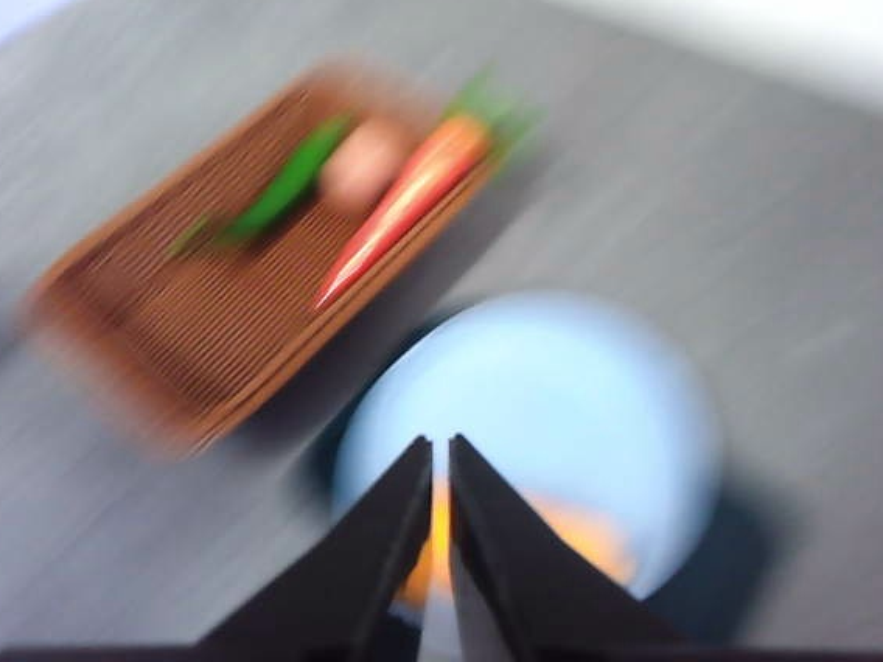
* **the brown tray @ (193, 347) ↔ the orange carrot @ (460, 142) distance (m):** 0.236
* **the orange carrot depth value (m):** 0.486
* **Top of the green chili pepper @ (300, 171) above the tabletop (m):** 0.040
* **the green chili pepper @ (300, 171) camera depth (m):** 0.550
